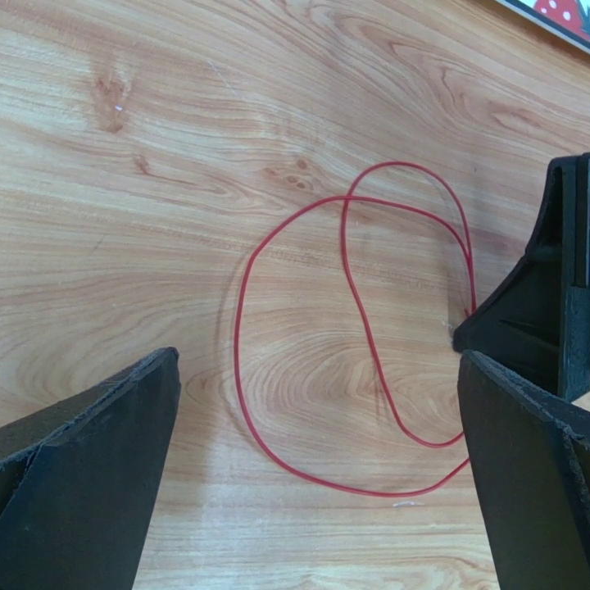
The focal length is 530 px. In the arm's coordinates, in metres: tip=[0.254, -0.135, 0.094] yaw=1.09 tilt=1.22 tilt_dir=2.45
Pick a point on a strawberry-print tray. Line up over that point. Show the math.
Strawberry-print tray: pixel (577, 27)
Spot straight below the gripper: (218, 395)
Offset right in the image ≈ 0.270 m
Offset up in the image ≈ 0.303 m
Image right, in the arm's axes = (cos(yaw), sin(yaw)) = (cos(1.09), sin(1.09)) = (0.462, 0.887)
Image up, in the arm's axes = (-sin(yaw), cos(yaw)) = (-0.887, 0.462)
Move = offset right × image right + offset up × image up = 0.270 × (0.462, 0.887) + 0.303 × (-0.887, 0.462) = (-0.144, 0.379) m
New position = tip + move = (0.254, -0.135) + (-0.144, 0.379) = (0.110, 0.244) m
Length of the move = √((-0.144)² + 0.379²) = 0.405 m
Lined up before the move (within 0.02 m)? 0.405 ≥ 0.02, so no
